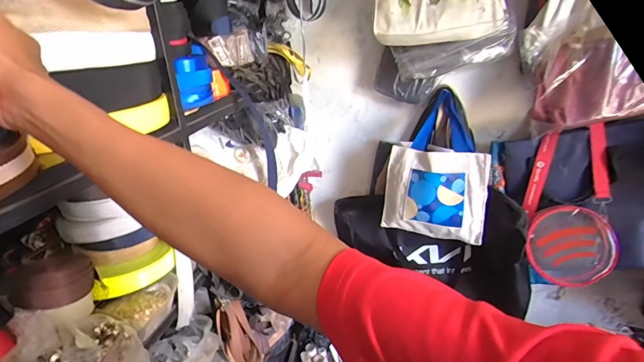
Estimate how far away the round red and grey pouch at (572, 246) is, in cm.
101.3
